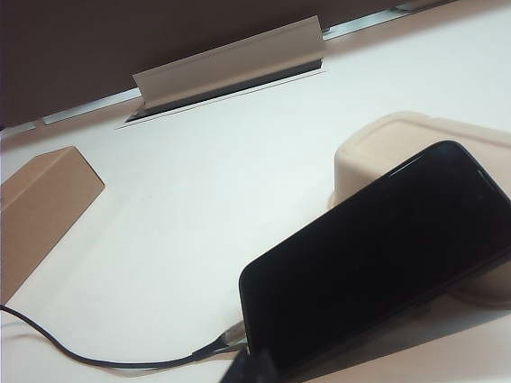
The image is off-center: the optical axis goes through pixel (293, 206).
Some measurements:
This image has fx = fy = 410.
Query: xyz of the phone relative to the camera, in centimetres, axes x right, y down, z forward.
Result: (7.3, 1.0, 21.7)
